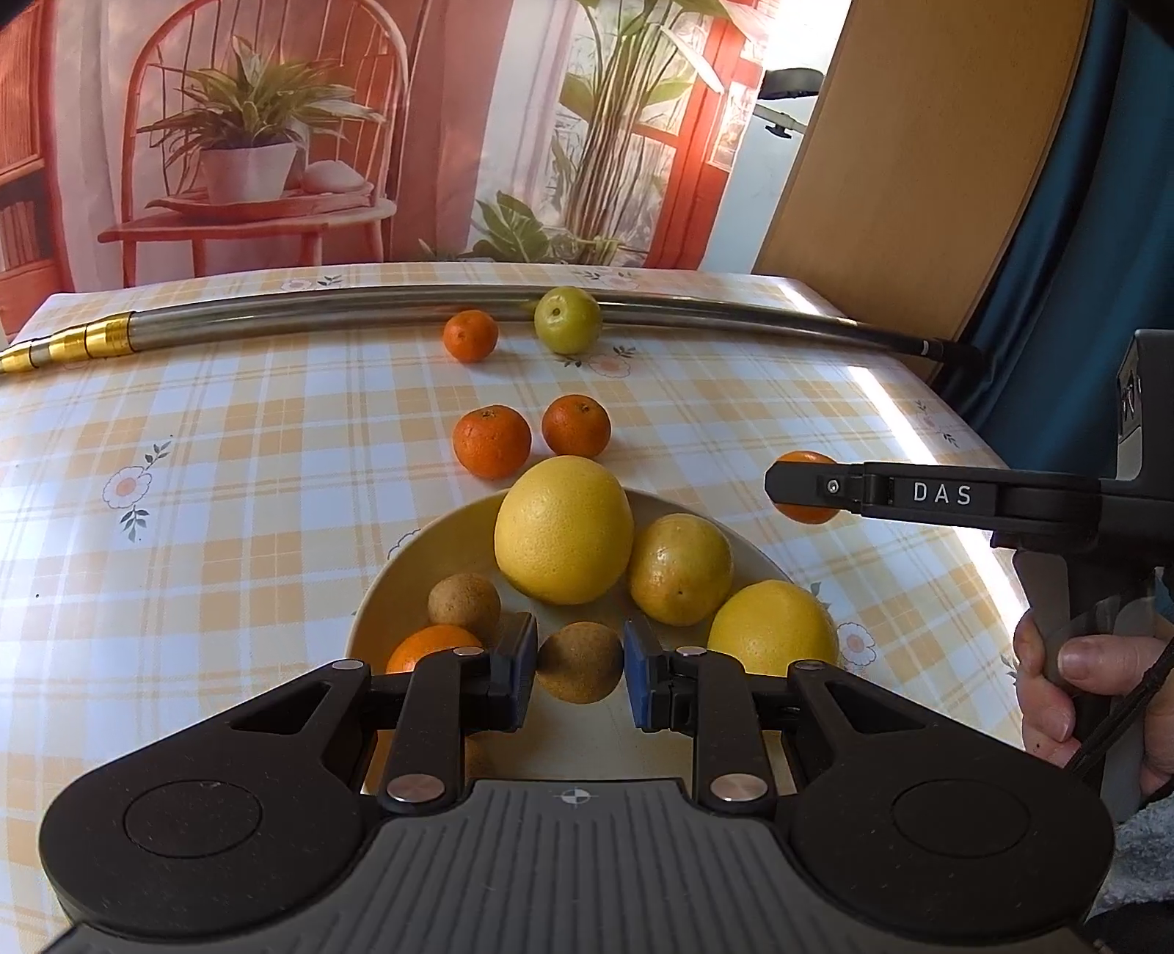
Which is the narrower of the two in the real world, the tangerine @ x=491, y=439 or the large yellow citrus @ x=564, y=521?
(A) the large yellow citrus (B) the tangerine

B

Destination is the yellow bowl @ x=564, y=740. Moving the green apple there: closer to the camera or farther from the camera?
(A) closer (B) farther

A

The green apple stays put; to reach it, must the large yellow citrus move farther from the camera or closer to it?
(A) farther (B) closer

A

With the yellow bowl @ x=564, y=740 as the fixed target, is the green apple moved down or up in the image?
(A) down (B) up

A

